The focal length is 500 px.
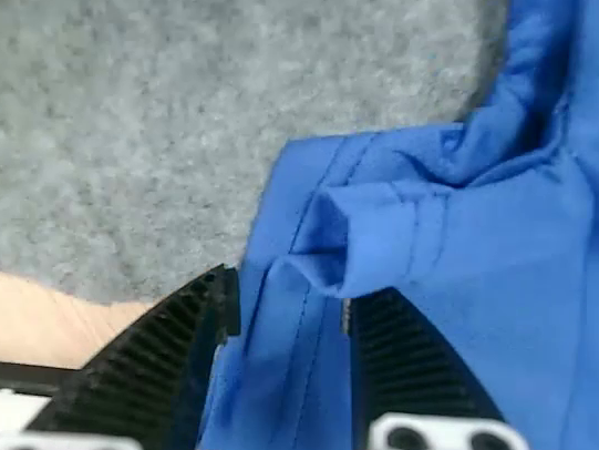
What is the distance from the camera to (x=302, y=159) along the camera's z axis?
4.98 inches

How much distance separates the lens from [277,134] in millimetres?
127

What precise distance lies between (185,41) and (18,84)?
0.136ft

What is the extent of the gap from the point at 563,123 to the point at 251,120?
2.79 inches

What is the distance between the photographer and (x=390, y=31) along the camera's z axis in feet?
0.38

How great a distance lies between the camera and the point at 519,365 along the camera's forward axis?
13.5 centimetres

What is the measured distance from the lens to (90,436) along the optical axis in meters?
0.08

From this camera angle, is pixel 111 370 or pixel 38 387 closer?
pixel 111 370

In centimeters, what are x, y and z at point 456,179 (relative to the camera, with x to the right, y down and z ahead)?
(3.7, -1.1, 12.1)

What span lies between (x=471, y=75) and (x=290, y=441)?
108 mm

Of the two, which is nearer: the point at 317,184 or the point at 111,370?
the point at 111,370

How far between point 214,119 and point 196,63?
0.045ft

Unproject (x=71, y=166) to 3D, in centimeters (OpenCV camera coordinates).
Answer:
(-5.9, -1.5, 12.7)

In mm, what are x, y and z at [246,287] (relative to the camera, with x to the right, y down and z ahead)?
(-14, 17, 134)

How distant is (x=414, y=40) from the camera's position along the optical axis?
118mm

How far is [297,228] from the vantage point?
12.8 cm

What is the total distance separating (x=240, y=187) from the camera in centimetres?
13.2

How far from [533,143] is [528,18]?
0.090 feet

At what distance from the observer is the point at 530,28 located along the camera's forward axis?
0.11 metres

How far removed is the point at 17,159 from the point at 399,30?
0.325 ft

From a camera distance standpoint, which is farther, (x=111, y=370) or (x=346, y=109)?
(x=346, y=109)
